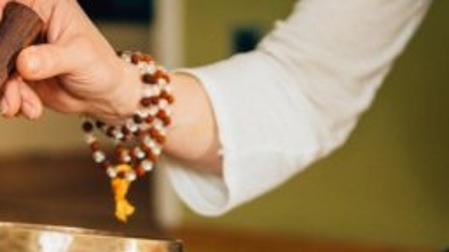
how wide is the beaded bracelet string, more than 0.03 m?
yes
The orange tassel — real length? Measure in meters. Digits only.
0.04
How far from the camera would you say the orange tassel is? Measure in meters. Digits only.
1.27
